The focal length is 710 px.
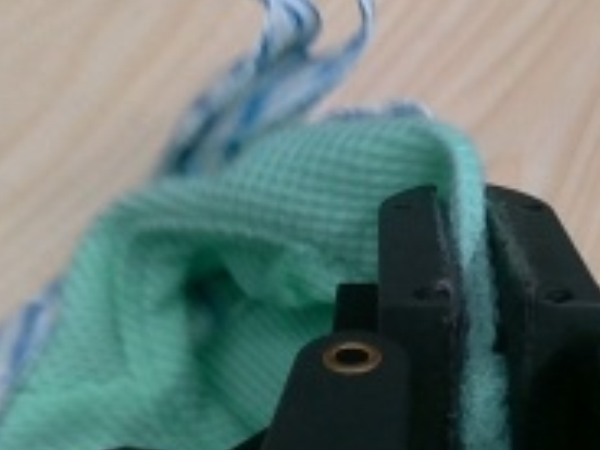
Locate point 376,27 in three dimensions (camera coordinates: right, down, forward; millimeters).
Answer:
(26, -66, 232)

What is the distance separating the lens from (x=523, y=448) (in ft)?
0.259

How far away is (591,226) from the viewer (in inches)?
7.54

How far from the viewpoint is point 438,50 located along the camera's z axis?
22.7cm

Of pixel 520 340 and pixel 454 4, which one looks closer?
pixel 520 340

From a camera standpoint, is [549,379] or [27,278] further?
[27,278]

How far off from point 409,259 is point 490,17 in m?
0.174

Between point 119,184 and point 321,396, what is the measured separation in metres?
0.142

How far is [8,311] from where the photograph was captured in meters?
0.178

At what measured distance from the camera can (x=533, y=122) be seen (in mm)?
212

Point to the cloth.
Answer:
(246,285)

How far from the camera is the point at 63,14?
23.1 centimetres

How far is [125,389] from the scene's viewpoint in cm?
14.6

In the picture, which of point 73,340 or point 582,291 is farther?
point 73,340

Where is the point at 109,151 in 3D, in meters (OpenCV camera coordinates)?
(-0.052, -0.020, 0.203)

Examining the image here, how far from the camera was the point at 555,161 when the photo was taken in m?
0.203

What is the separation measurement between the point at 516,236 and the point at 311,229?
0.144ft
